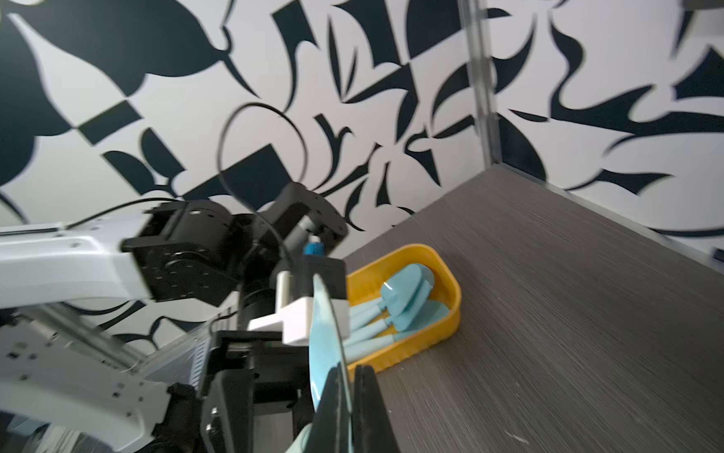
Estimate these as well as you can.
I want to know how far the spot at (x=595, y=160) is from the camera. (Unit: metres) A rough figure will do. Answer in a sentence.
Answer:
The spot at (x=595, y=160) has a depth from the camera of 0.49m.
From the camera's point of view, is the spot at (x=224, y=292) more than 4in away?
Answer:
yes
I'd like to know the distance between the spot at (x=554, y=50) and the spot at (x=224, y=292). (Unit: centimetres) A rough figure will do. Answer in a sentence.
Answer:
Measured point to point, the spot at (x=554, y=50) and the spot at (x=224, y=292) are 59cm apart.
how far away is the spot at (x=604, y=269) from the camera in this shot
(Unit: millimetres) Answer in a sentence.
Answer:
Relative to the camera, the spot at (x=604, y=269) sits at a depth of 431mm.
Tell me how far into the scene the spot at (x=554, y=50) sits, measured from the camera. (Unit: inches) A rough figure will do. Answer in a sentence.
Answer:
The depth of the spot at (x=554, y=50) is 18in.
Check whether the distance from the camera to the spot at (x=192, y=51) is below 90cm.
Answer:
yes
